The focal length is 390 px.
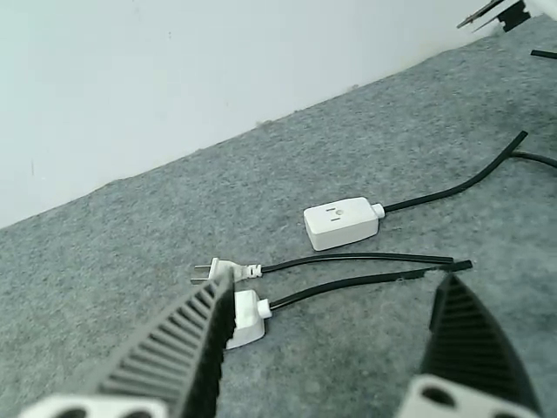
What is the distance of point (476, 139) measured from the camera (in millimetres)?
337

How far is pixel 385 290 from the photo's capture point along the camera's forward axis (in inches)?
9.82

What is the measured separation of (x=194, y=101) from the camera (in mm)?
438

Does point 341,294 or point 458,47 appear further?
point 458,47

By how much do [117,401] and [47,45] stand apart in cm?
40.8

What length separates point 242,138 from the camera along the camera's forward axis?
45.3cm

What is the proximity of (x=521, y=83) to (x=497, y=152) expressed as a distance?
0.119 m

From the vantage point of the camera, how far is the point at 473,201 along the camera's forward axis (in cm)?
28.6

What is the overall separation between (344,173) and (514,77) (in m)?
0.209

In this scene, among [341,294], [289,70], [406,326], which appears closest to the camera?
[406,326]

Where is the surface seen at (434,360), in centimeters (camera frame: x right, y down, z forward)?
(3.5, 3.4, 8.8)

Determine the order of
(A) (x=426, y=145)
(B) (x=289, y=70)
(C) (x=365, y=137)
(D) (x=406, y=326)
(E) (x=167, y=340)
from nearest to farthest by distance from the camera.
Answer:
(E) (x=167, y=340) < (D) (x=406, y=326) < (A) (x=426, y=145) < (C) (x=365, y=137) < (B) (x=289, y=70)

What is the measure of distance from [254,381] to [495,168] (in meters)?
0.236

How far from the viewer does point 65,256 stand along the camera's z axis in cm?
37.2

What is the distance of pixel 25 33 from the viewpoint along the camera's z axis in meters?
0.367

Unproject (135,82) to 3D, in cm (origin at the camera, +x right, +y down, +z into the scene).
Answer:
(-14.8, -13.3, 41.3)

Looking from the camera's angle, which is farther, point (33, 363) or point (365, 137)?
point (365, 137)

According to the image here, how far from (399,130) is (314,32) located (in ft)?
0.477

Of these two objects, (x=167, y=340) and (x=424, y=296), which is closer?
(x=167, y=340)

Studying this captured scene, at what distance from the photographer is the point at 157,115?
1.430 feet

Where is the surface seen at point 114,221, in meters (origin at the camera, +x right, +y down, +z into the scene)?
(-0.163, 0.012, 0.395)

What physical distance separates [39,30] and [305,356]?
0.376 metres

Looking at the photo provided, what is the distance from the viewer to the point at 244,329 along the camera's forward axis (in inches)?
9.39
